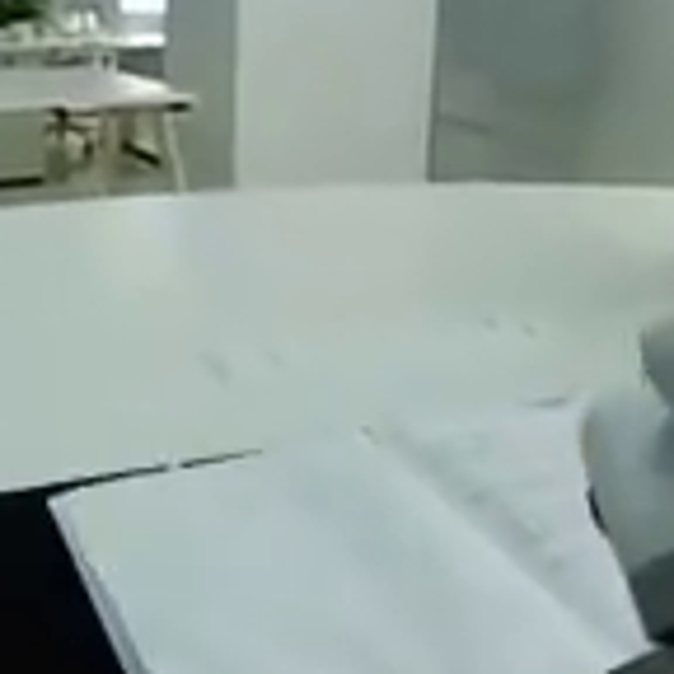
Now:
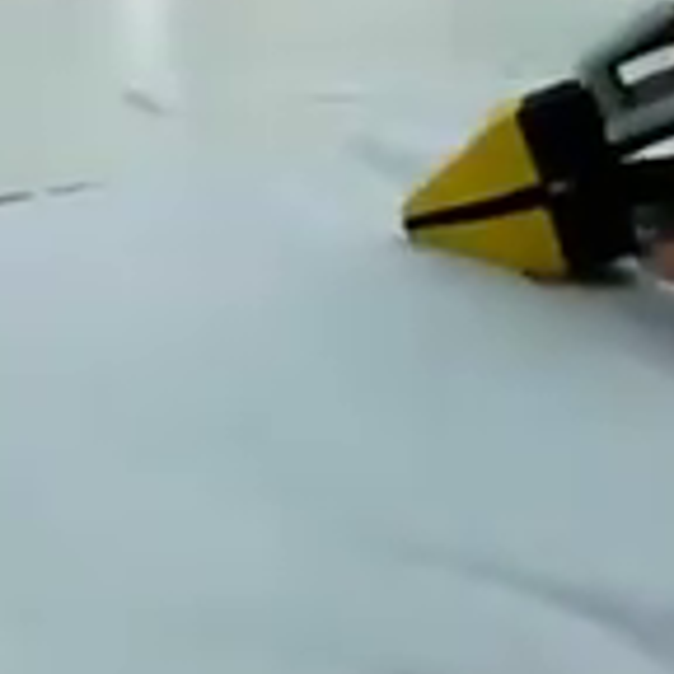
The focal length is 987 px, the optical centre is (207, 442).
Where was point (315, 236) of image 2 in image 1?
[362, 513]
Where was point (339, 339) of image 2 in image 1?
[383, 591]
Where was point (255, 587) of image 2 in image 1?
out of view
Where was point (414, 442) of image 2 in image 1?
[427, 655]
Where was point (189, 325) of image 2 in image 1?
[295, 580]
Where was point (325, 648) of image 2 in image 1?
out of view
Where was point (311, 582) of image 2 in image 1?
out of view
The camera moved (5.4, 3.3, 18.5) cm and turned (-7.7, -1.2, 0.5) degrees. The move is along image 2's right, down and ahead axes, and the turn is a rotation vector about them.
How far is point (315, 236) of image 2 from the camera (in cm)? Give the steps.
Match in image 1: (362, 513)
Lens distortion: small
With the camera's turn undone = (362, 513) rotated by (7.7, 1.2, -0.5) degrees = (383, 379)
Parallax in y = 379 - 236 = 143 px
Pixels from centre = 379 - 442 = -63 px
Depth = (focal length · move down - pixels from centre · move ahead) / parallax = (987 · 3.3 - (-63) · 18.5) / 143 = (3257.1 - (-1165.5)) / 143 = 4422.6 / 143 = 30.9 cm
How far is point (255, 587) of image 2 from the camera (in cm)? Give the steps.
Match in image 1: out of view, so can't triangulate
Depth by eye ≈ 17.3 cm
